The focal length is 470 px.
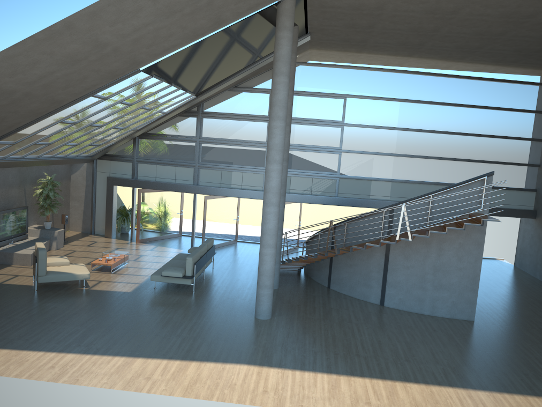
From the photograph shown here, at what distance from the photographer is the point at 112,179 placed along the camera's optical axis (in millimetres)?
17415

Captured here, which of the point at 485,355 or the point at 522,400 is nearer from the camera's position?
the point at 522,400

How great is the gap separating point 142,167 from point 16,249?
17.1ft

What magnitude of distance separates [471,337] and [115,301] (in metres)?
8.07

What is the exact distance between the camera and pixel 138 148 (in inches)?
682

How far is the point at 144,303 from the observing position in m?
11.1

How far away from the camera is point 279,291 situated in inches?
499

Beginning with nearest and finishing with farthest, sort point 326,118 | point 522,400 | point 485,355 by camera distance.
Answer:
point 522,400 → point 485,355 → point 326,118

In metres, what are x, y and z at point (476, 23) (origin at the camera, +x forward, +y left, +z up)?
(11.39, -4.93, 4.32)

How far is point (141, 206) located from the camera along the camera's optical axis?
17127mm

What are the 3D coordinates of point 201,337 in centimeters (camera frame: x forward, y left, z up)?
(937, 137, -264)

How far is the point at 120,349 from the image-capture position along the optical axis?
8588mm

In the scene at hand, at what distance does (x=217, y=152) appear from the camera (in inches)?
658

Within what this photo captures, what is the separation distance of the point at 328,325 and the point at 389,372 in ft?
7.37

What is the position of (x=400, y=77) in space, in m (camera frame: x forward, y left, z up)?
(16.17, -4.41, 4.29)

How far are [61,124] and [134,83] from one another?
221cm

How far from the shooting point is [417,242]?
11633 millimetres

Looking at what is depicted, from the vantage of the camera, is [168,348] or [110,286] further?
[110,286]

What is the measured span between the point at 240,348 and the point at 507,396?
467 centimetres

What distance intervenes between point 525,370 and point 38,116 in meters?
11.2

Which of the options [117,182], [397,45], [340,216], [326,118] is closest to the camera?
[397,45]

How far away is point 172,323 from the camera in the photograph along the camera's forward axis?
9.99 m

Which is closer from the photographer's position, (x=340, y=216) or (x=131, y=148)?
(x=131, y=148)
